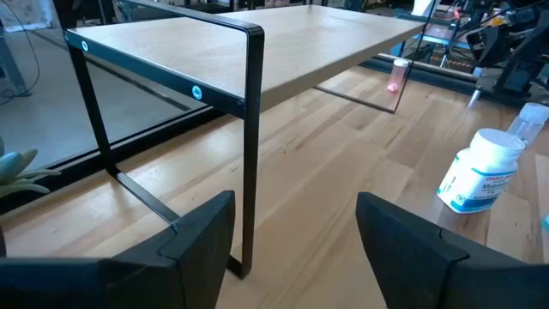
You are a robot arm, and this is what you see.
(1) To centre the white bottle at pixel (485, 166) in the photo, should the white bottle at pixel (485, 166) be slid right or left, as seen from the camera?
Solution: left
(2) Suppose a depth sensor read the pink bottle at pixel (401, 63) as exactly as far away as the white bottle at pixel (485, 166), and the reading for the white bottle at pixel (485, 166) was accurate. Was the reading for the pink bottle at pixel (401, 63) too low or too high?
Solution: too low
(3) Which side border of the image, left or right, has less space between it and the round white cap at pixel (534, 112)?
Solution: right
